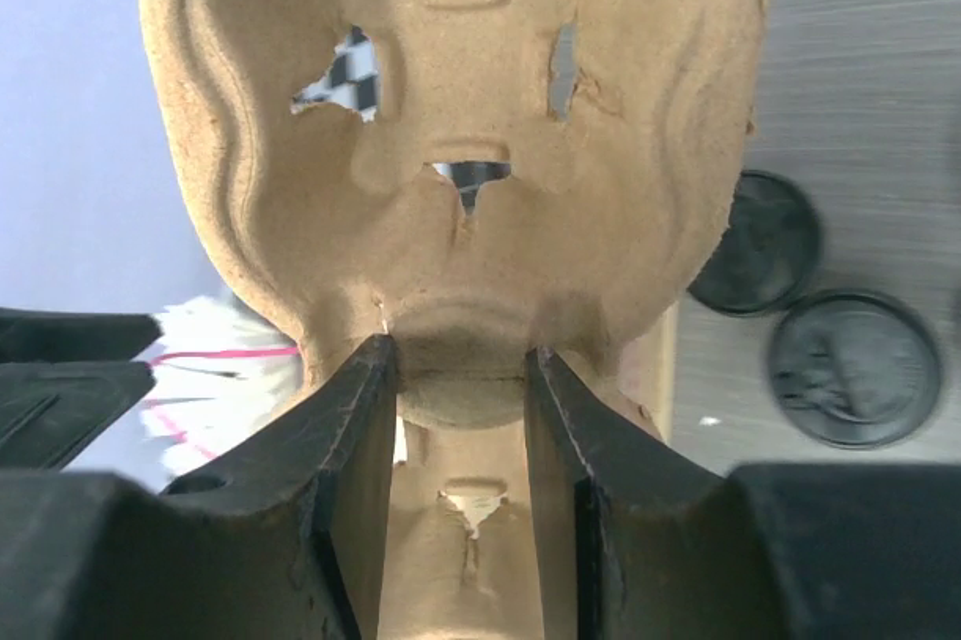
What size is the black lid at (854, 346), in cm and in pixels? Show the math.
True size ≈ 8.6 cm
Edges: (854, 290), (854, 448)
Size in the image = 448 − 290 = 158 px
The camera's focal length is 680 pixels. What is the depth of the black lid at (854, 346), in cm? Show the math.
Depth = focal length × true size / size in the image = 680 × 8.6 / 158 = 37.0 cm
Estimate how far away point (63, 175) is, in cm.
74.0
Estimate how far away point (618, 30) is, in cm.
13.1
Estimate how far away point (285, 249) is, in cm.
14.3
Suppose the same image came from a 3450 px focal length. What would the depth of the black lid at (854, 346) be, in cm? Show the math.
Depth = focal length × true size / size in the image = 3450 × 8.6 / 158 = 187.8 cm
